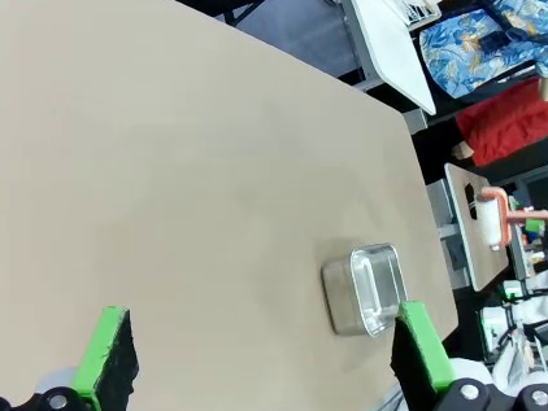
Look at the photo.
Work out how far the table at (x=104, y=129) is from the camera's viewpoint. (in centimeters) 41.8 cm from the camera.
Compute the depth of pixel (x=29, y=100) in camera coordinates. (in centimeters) Pixel (x=29, y=100) sits about 35.6 cm away.
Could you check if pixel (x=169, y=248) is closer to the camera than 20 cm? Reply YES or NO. NO
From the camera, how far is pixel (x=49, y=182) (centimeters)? It's about 35.7 cm away.
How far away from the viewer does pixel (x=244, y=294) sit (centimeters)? Estimated at 51.8 cm.
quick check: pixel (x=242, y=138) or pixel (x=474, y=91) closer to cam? Pixel (x=242, y=138) is closest.
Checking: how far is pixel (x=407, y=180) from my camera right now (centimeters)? The depth is 111.2 cm.
